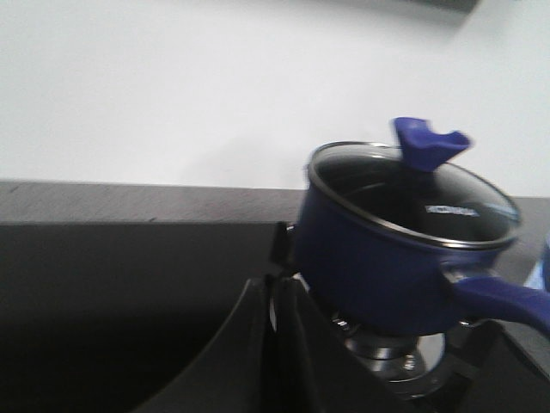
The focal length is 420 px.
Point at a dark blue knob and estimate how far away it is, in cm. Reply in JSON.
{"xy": [426, 150], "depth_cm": 30.8}
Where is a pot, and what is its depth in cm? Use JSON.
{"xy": [401, 236], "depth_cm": 26.7}
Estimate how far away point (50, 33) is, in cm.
45.2
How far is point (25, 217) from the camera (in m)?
0.455
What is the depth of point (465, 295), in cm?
25.8
